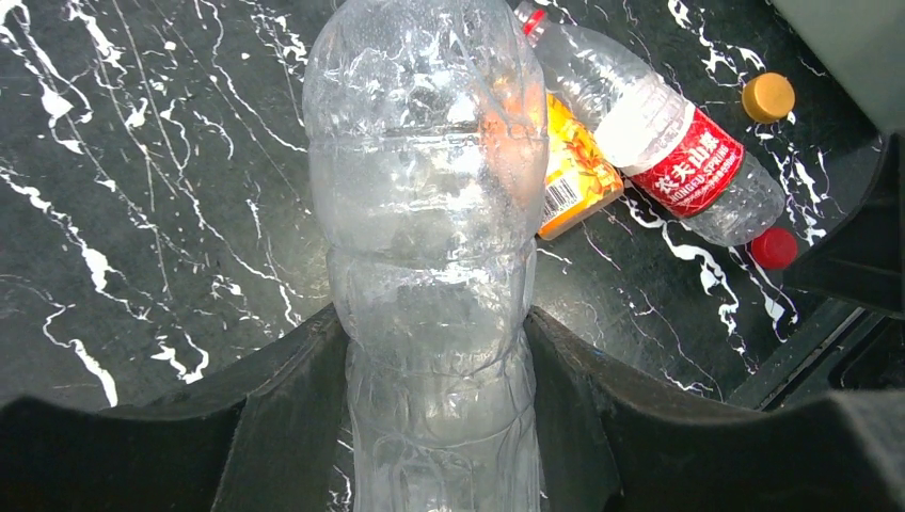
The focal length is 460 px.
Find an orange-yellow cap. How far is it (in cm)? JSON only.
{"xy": [767, 93], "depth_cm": 37.5}
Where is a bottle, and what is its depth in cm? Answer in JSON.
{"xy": [425, 95], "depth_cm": 9.9}
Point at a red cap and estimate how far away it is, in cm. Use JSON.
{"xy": [774, 245], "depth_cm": 35.8}
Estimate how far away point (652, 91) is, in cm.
30.1
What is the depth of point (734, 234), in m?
0.319
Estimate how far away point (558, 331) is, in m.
0.119
